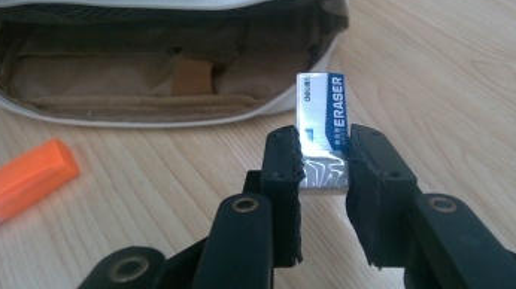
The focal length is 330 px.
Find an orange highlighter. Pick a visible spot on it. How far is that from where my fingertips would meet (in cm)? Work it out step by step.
Where the fingertips would meet: at (320, 152), depth: about 11.2 cm
Orange highlighter: at (33, 175), depth: about 16.4 cm
Forward = object depth - fingertip depth = 16.4 - 11.2 = 5.2 cm
Right of the fingertips: about -14.2 cm
Down from the fingertips: about 1.5 cm
Total distance = sqrt(forward^2 + right^2 + down^2) = sqrt(5.2^2 + (-14.2)^2 + 1.5^2) = 15.2 cm
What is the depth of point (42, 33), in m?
0.216
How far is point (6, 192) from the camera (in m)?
0.161
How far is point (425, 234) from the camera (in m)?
0.064
